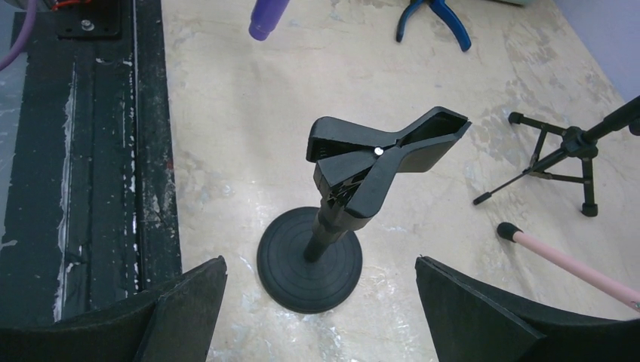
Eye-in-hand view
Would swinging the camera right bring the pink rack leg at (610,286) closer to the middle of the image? yes
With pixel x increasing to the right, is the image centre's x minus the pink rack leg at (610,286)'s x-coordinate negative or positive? negative
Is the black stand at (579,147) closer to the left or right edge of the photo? right
